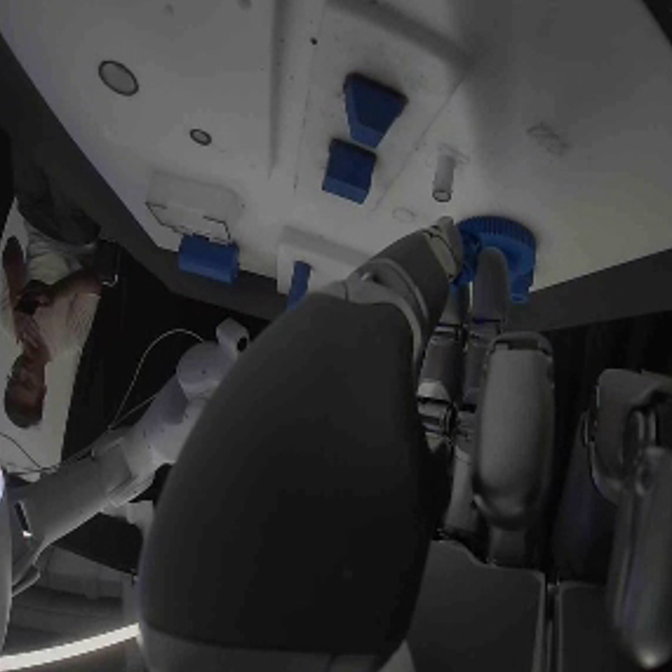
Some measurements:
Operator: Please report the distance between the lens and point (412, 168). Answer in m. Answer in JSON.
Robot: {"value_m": 0.16}
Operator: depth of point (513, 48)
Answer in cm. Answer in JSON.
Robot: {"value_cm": 8}
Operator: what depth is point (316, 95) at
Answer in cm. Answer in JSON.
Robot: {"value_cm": 12}
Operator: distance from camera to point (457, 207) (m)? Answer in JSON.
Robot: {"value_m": 0.18}
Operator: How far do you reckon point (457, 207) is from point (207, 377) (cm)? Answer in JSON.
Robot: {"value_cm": 40}
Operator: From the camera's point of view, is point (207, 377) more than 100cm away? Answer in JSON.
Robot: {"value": false}
